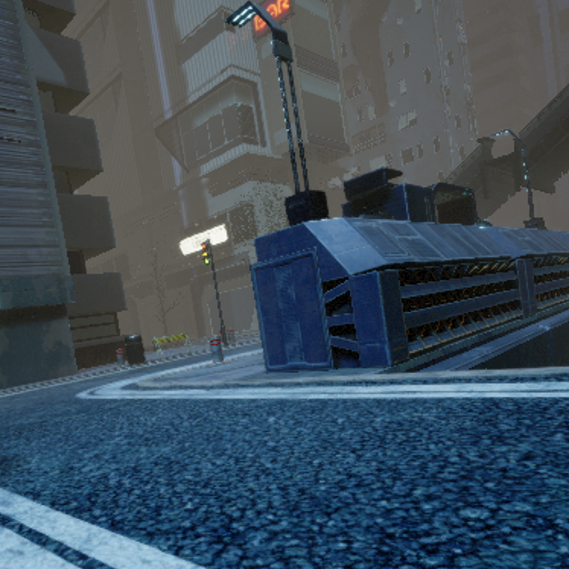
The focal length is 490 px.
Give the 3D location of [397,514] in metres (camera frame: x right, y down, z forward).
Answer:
(0.44, 0.90, 1.86)

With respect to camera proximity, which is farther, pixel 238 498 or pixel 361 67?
pixel 361 67

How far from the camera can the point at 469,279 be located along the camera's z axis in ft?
28.1

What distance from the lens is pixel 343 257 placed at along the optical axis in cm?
650

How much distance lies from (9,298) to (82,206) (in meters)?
6.55

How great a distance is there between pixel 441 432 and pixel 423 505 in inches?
42.5

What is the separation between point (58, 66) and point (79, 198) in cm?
491

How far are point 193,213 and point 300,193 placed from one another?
1181 inches

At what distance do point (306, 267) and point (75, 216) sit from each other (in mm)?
13967

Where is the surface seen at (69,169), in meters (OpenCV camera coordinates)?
(-8.21, -4.28, 18.31)

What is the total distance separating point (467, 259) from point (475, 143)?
162ft

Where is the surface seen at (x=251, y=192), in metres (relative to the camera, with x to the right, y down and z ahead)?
(-2.45, -6.05, 34.70)

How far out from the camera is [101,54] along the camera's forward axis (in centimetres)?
4555

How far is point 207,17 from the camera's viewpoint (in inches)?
1431

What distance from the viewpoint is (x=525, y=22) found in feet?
256

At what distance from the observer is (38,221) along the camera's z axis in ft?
44.9

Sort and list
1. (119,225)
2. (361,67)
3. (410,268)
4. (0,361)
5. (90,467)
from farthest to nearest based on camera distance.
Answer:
1. (361,67)
2. (119,225)
3. (0,361)
4. (410,268)
5. (90,467)

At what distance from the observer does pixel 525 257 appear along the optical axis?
1140 centimetres

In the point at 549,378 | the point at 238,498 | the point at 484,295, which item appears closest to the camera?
the point at 238,498

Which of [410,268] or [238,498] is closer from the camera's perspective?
[238,498]

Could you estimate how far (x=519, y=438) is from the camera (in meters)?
2.65

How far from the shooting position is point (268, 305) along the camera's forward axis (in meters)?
7.18

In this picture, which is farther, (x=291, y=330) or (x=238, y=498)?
(x=291, y=330)
